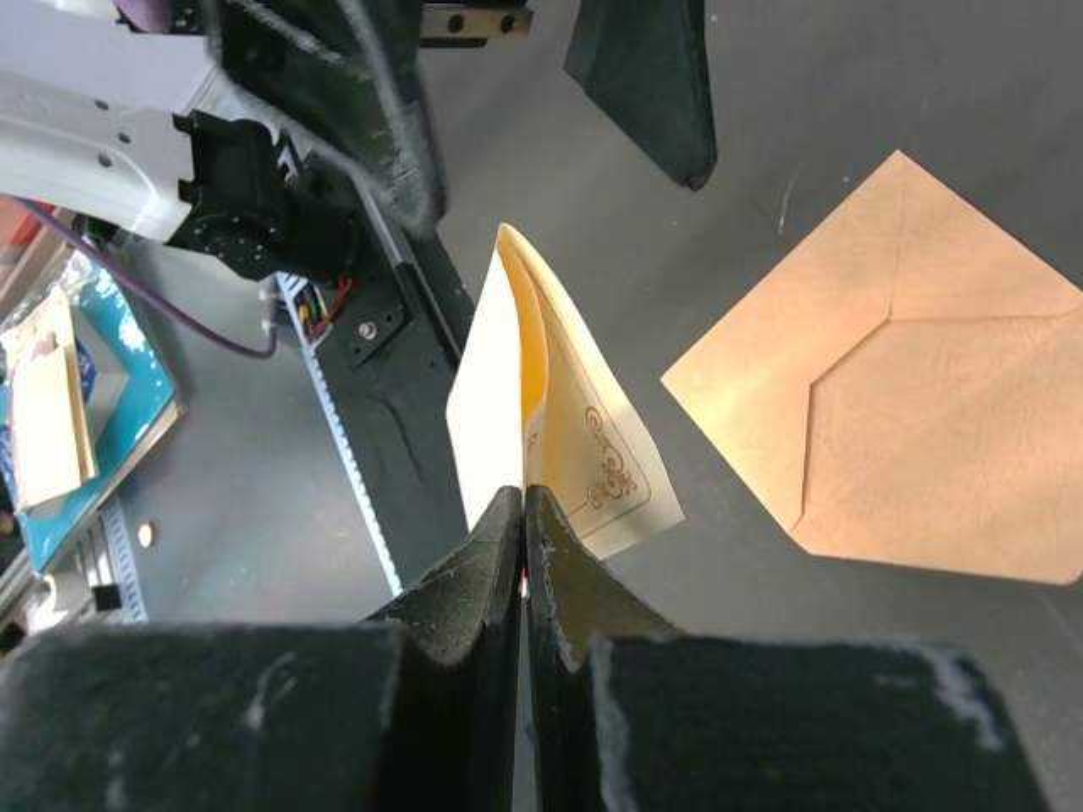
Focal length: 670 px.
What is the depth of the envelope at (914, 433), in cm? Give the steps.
Physical span: about 16.4 cm
Edges: (799, 544), (1070, 284)
Span in pixels = sqrt((1070 - 799)^2 + (544 - 284)^2) = 376 px
Depth = focal length * physical span / span in pixels = 670 * 16.4 / 376 = 29.2 cm
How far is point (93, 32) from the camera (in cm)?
61.7
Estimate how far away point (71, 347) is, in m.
0.67
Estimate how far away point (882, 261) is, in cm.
32.1
